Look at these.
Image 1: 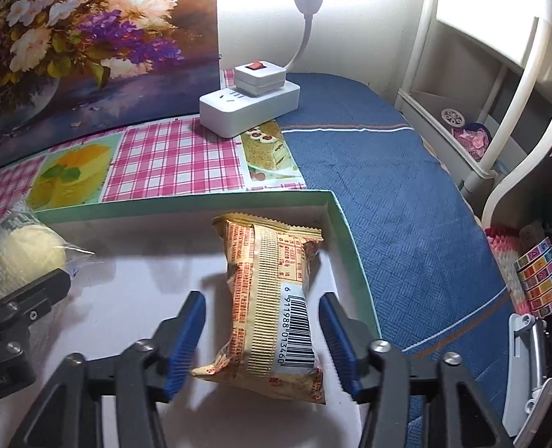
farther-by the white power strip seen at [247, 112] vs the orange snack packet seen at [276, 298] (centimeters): 12.5
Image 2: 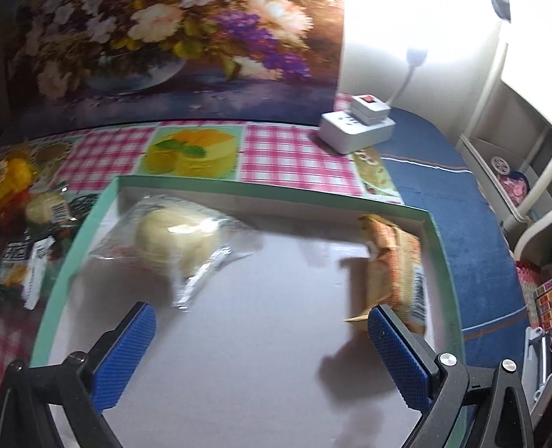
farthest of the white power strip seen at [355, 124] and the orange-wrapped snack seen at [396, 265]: white power strip
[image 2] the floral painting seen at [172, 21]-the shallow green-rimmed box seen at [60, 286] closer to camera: shallow green-rimmed box
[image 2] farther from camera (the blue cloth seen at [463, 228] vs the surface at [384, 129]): surface at [384, 129]
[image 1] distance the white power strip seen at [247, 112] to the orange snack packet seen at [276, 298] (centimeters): 19.1
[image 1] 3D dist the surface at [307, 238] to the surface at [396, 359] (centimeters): 8.0
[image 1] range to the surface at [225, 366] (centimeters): 9.0
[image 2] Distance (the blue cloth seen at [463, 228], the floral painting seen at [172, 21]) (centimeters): 44.1
